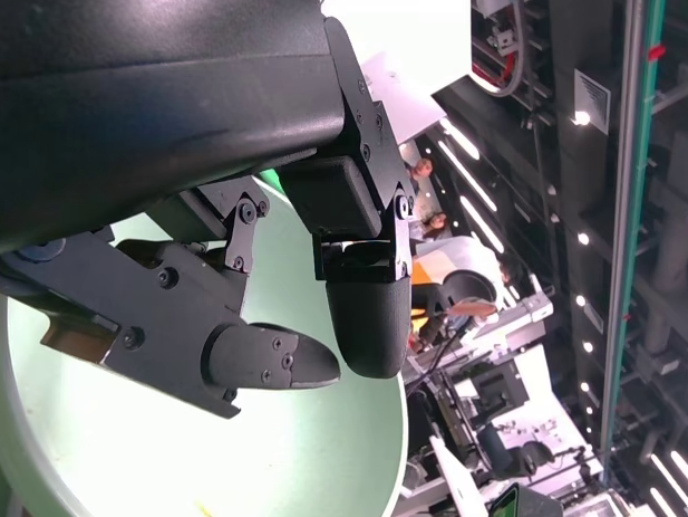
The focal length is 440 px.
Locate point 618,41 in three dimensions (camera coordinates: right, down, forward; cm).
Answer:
(210.7, -166.2, 325.6)

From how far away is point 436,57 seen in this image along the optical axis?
2276 mm

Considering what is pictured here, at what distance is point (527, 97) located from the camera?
4.523m

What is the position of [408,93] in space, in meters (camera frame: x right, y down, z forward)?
(0.218, -0.555, 1.461)

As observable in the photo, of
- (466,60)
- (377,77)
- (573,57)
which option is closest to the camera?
(377,77)

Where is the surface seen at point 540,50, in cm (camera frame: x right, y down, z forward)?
(192.9, -203.8, 420.1)

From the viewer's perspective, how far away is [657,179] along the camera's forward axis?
3573 mm

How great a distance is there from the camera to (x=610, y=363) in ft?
16.817

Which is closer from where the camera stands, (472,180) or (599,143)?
(599,143)

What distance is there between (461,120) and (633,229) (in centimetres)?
242.9

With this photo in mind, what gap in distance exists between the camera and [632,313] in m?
4.680

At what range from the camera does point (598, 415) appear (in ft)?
17.862

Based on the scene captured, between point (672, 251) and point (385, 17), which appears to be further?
point (672, 251)

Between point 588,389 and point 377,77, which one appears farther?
point 588,389

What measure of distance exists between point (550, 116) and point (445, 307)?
145.37 inches

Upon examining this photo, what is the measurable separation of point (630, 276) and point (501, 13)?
2.971m

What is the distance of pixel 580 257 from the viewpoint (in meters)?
4.845

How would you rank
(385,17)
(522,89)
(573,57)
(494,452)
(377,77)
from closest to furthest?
1. (377,77)
2. (385,17)
3. (494,452)
4. (573,57)
5. (522,89)

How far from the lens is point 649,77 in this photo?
2950mm

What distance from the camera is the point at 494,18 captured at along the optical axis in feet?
14.484

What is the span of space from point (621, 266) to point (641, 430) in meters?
2.299

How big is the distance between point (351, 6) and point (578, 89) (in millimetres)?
2820

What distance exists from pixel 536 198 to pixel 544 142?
0.812m
